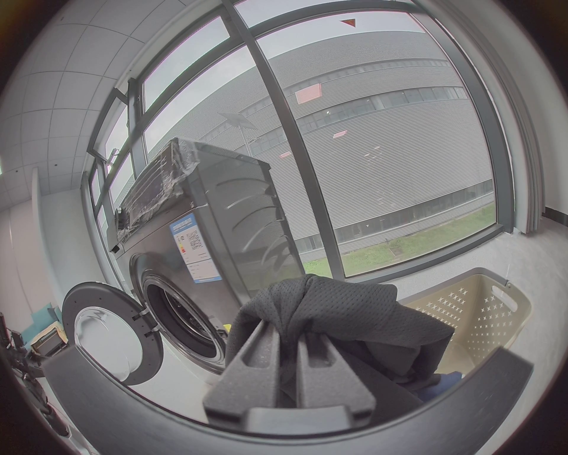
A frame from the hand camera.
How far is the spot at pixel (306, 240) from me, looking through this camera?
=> It's about 0.962 metres away.
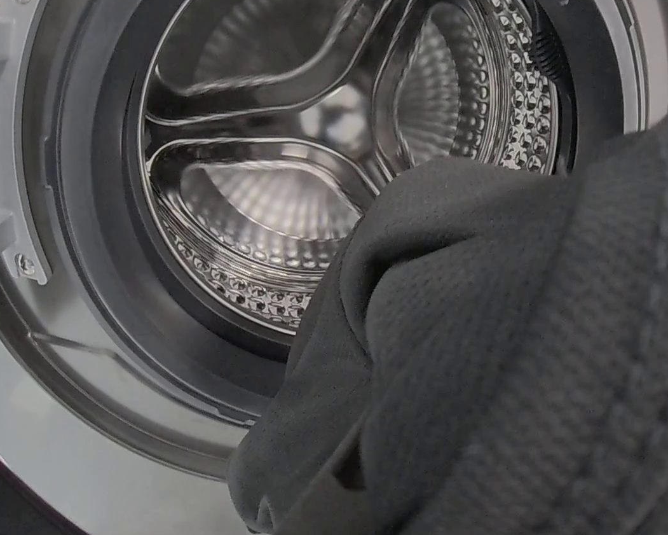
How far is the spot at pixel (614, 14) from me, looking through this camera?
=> It's about 0.095 metres away.
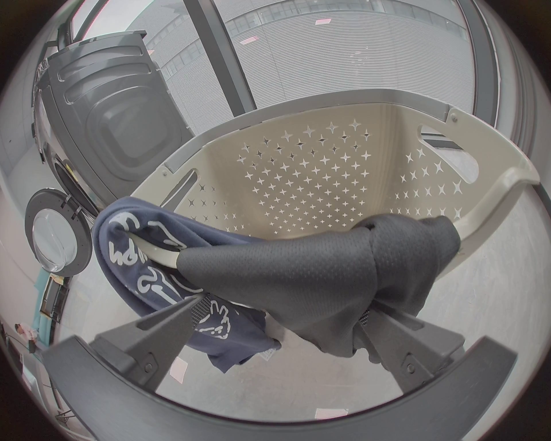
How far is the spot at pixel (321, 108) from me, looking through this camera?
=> It's about 0.199 metres away.
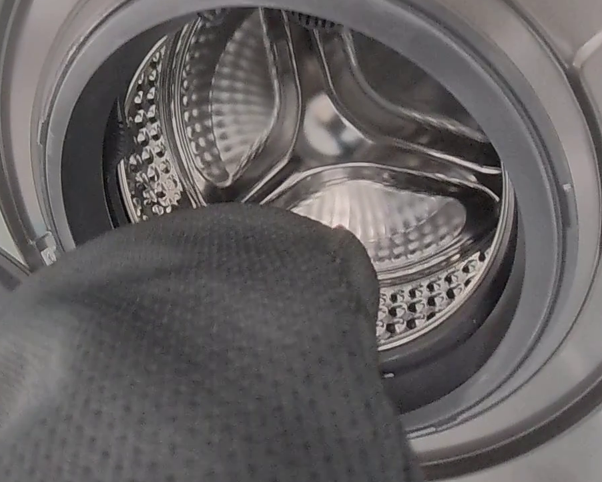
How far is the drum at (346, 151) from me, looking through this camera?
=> It's about 0.433 metres away.
